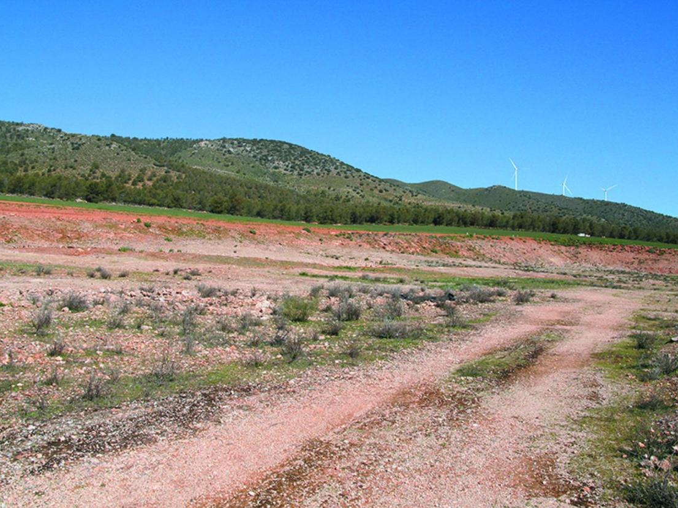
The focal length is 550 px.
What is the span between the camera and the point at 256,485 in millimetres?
6616

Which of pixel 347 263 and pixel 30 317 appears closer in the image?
pixel 30 317

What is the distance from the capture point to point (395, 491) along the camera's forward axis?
21.6ft

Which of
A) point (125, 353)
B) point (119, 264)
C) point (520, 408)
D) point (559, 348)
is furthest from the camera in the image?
point (119, 264)

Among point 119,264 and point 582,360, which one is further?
point 119,264

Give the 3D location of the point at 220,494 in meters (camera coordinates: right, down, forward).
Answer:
(-1.36, 2.76, 6.36)

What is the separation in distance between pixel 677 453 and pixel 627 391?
3535 mm

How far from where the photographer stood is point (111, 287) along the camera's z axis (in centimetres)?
2139

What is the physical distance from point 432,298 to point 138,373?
51.4 ft

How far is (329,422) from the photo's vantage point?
874cm

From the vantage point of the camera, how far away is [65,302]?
53.4 ft

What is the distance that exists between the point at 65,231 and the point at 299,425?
39258mm

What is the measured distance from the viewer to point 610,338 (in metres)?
16.9

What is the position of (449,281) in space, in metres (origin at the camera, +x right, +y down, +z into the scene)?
(7.64, 1.88, 38.16)

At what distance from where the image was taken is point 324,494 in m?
6.44

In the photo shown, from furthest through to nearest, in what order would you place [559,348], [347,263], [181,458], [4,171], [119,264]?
1. [4,171]
2. [347,263]
3. [119,264]
4. [559,348]
5. [181,458]

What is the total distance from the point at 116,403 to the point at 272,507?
4163mm

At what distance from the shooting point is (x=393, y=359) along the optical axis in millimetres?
12977

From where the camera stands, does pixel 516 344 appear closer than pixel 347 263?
Yes

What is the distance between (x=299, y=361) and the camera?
1226cm

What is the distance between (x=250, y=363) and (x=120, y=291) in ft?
32.0

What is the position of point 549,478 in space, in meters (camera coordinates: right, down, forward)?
(2.67, 2.85, 7.01)

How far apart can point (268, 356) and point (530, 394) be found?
5.60 m
